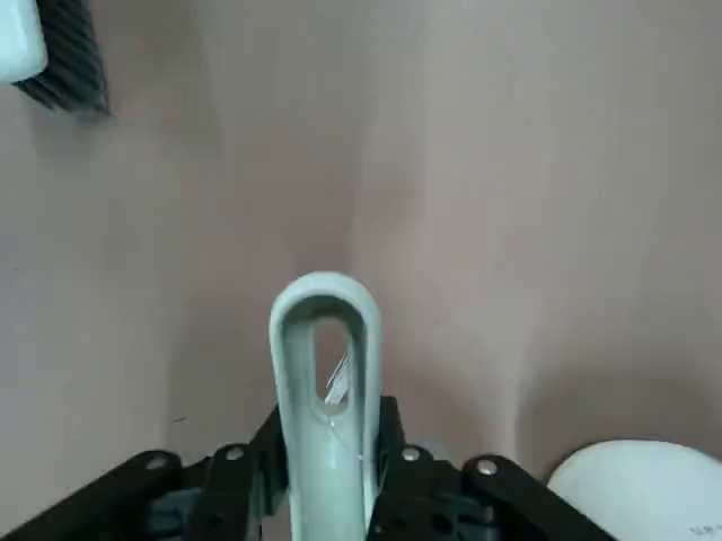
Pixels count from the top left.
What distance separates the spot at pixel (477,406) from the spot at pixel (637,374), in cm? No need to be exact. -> The segment joining the spot at pixel (477,406) and the spot at pixel (637,374) has a length of 10 cm.
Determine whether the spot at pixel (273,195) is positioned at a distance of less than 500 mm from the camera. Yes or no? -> Yes
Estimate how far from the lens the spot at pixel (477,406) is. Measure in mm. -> The depth of the spot at pixel (477,406) is 289 mm.
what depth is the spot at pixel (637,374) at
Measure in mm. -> The spot at pixel (637,374) is at a depth of 281 mm.
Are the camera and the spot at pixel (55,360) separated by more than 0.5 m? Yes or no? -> No
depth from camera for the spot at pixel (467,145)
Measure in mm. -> The camera is separated from the spot at pixel (467,145) by 258 mm.
